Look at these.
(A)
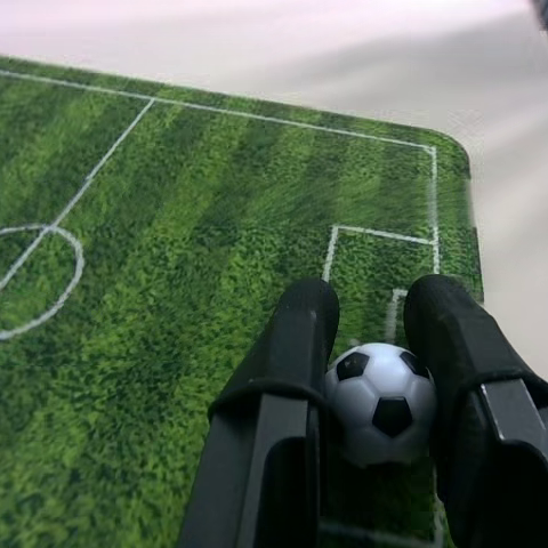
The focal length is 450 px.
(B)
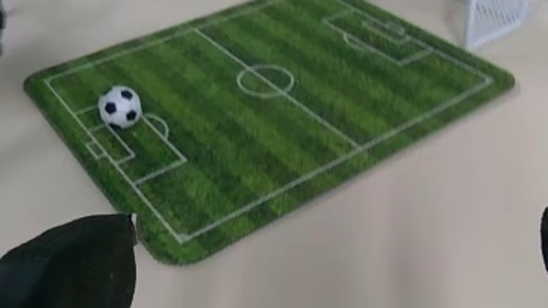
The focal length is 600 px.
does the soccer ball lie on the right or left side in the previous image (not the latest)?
right
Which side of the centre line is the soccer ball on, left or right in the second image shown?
left
